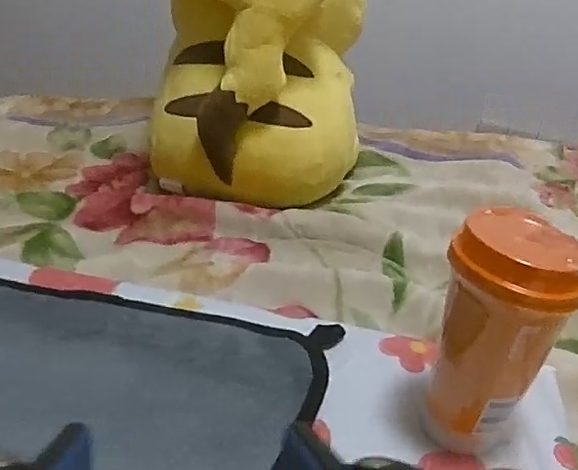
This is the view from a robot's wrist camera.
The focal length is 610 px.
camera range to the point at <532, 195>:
77.0 cm
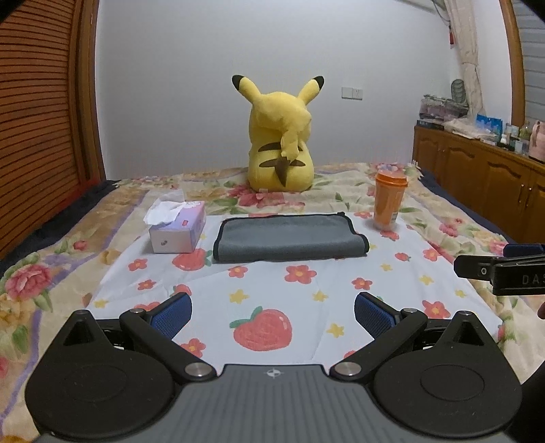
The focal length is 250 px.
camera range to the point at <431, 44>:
138.1 cm
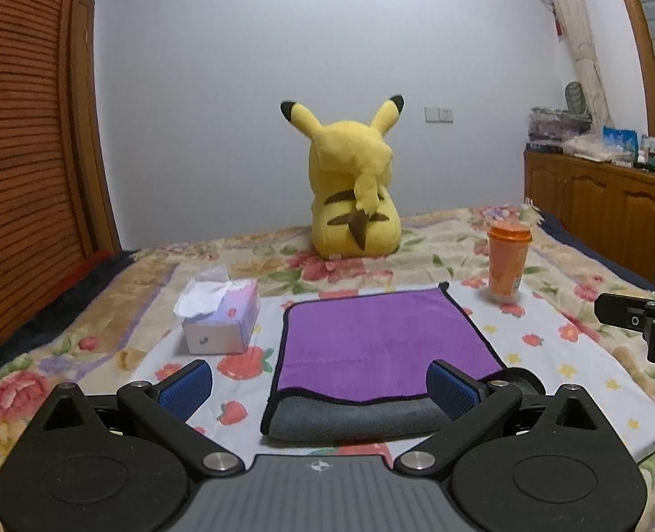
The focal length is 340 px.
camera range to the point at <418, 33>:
151.2 cm
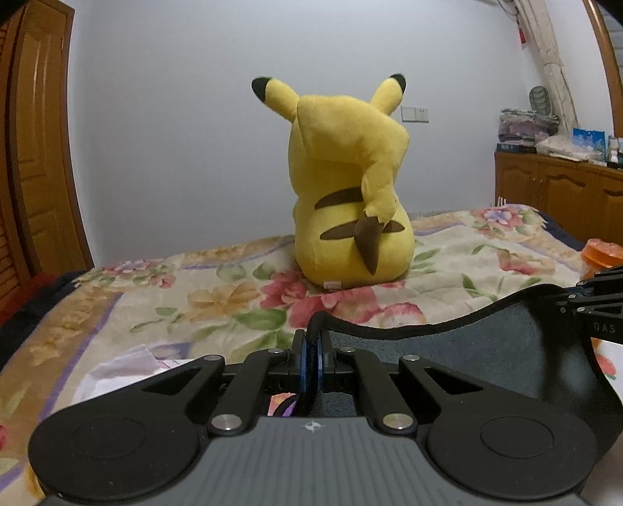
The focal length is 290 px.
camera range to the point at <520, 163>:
129.0 cm
